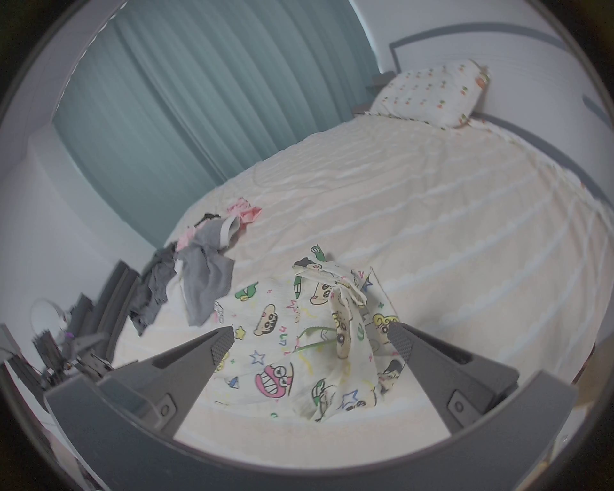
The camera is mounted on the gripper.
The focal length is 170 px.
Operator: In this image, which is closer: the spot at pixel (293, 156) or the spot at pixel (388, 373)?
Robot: the spot at pixel (388, 373)
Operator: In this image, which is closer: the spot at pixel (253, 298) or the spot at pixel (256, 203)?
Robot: the spot at pixel (253, 298)
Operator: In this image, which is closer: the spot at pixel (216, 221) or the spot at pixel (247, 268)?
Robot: the spot at pixel (247, 268)
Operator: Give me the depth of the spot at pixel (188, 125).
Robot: about 102.0 cm
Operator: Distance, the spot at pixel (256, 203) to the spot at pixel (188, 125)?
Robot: about 125.9 cm
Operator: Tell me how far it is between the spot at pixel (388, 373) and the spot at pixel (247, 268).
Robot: about 34.3 cm
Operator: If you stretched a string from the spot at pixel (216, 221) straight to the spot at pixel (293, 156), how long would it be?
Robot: about 59.5 cm
